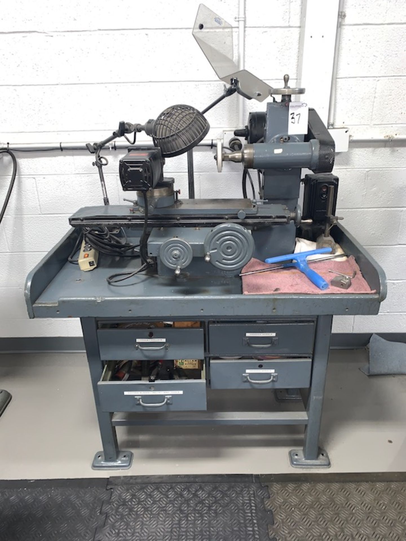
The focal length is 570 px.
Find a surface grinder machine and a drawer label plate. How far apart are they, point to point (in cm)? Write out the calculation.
Surface grinder machine: at (201, 274), depth ≈ 196.6 cm
Drawer label plate: at (151, 392), depth ≈ 204.1 cm
Difference in the image plane ≈ 46.6 cm
Depth difference = 204.1 - 196.6 = 7.5 cm
Straight-line distance = √(difference in the image plane² + depth difference²) = √(46.6² + 7.5²) = 47.2 cm
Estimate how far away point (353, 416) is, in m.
2.557
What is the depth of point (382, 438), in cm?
243.6
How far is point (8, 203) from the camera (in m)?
2.706
